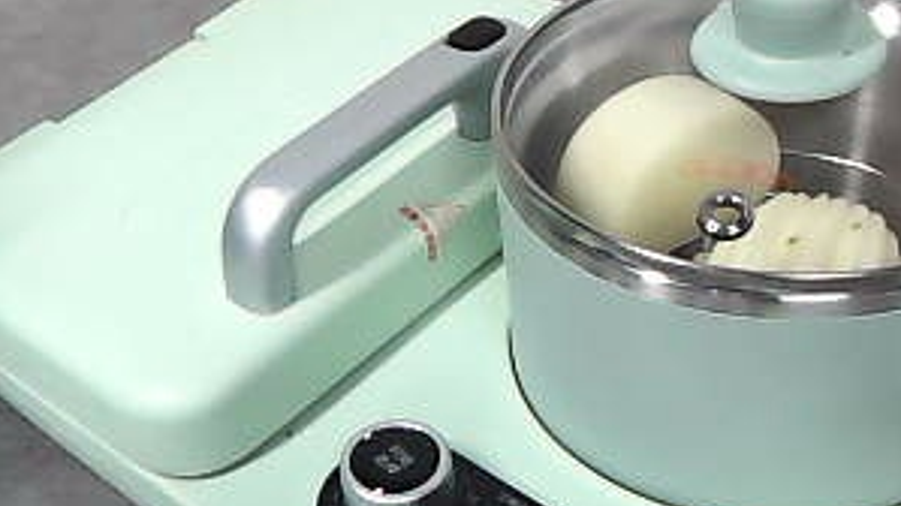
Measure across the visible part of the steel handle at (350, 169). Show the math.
True span ≈ 13.3 cm
Opposite edges: (225, 276), (519, 27)
Span in the image = √((519 − 225)² + (276 − 27)²) = 385 px
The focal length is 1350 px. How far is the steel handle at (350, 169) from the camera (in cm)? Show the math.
Depth = focal length × true span / span in the image = 1350 × 13.3 / 385 = 46.6 cm
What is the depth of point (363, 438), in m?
0.401
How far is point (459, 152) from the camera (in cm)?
46.1
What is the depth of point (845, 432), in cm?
35.4
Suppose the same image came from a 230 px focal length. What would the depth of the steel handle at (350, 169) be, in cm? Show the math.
Depth = focal length × true span / span in the image = 230 × 13.3 / 385 = 7.9 cm
